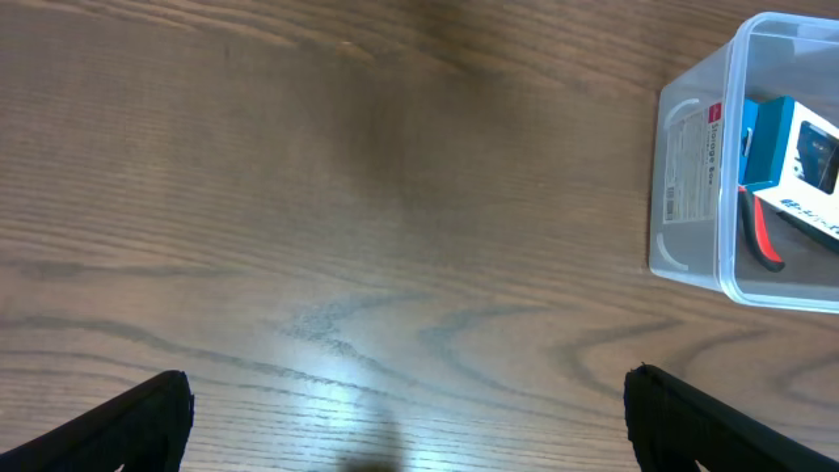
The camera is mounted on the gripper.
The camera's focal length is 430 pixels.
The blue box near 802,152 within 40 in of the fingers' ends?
Yes
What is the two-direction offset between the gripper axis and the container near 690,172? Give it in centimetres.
19.6 cm right; 2.1 cm down
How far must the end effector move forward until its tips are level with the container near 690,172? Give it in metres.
0.228 m
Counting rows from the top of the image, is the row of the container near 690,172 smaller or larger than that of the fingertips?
Smaller
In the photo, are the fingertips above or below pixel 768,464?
Above
